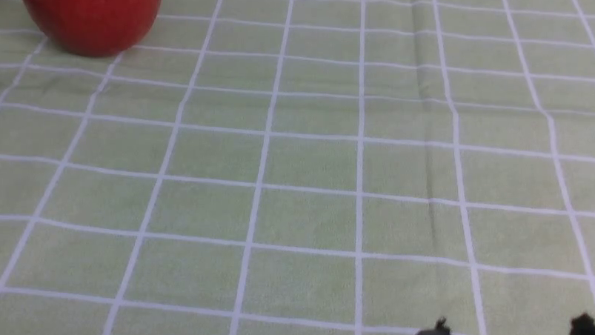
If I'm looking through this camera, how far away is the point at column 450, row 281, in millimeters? 283 mm
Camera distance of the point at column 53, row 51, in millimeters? 404 mm
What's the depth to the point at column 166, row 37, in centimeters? 42.9 cm
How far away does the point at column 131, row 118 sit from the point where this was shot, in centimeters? 35.8 cm
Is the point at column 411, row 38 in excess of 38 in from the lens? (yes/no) no
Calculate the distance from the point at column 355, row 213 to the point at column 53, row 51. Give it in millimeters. 217 mm
